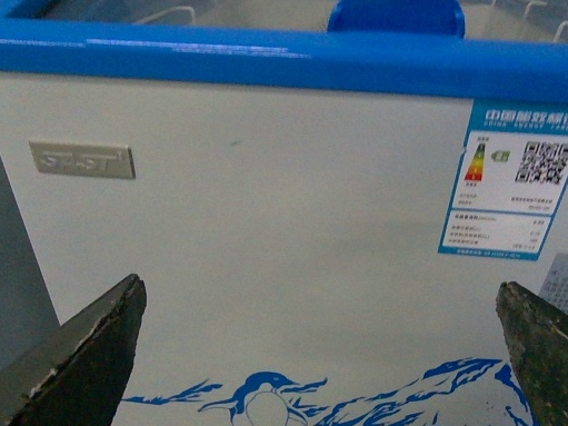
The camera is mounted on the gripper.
Please tell me the depth of the spot at (230, 147) as seen from the camera. 10.7 in.
Please tell me the depth of the spot at (564, 187) as seen from the camera. 10.2 in.
Please tell me the depth of the spot at (286, 148) as seen from the camera. 10.5 in.
Please tell me the depth of the spot at (368, 363) as seen from the camera. 14.1 in.
